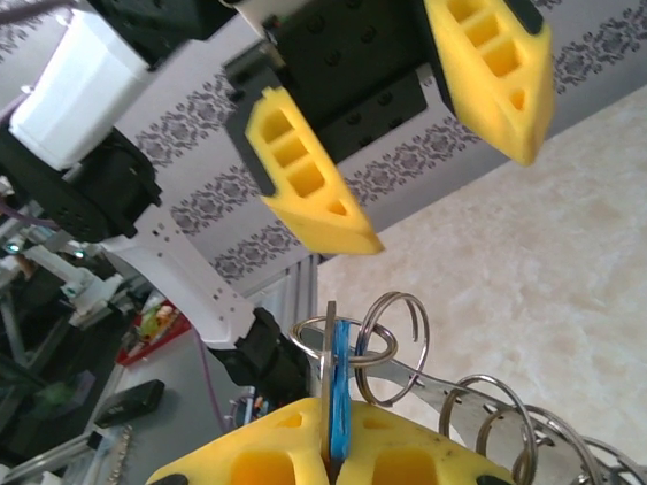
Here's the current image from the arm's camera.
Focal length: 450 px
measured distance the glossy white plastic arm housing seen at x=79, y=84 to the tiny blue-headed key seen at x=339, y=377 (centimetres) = 32.7
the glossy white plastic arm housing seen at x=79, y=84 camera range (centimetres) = 31.9
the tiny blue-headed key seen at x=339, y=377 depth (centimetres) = 7.5
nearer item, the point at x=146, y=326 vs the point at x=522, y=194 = point at x=522, y=194
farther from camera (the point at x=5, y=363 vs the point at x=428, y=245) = point at x=5, y=363
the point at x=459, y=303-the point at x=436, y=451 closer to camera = point at x=436, y=451
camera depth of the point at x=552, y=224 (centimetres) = 59.2
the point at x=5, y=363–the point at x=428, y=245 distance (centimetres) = 348.1
